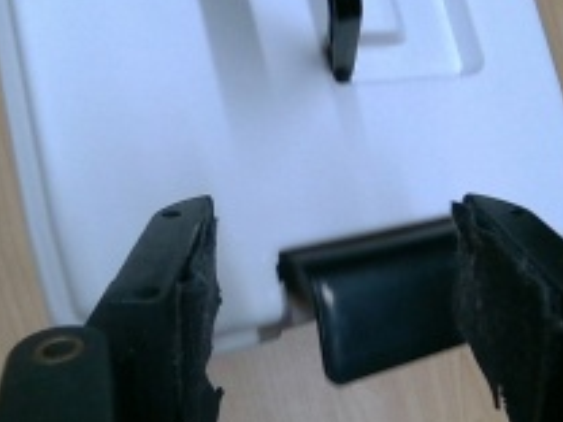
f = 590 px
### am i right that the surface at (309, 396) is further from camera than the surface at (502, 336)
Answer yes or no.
yes

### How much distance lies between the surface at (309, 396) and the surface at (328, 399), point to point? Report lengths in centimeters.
Roughly 1.1 cm in a straight line.

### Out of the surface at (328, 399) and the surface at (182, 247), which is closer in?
That's the surface at (182, 247).

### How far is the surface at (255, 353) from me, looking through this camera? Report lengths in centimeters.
Approximately 29.8 cm.

